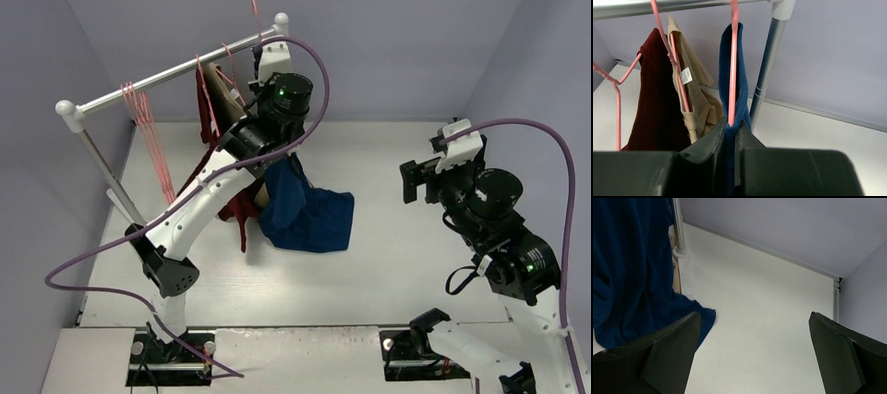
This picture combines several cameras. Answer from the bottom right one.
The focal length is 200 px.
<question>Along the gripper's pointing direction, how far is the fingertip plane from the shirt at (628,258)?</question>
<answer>Close to 0.222 m.</answer>
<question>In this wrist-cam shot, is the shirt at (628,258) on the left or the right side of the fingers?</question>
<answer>Left!</answer>
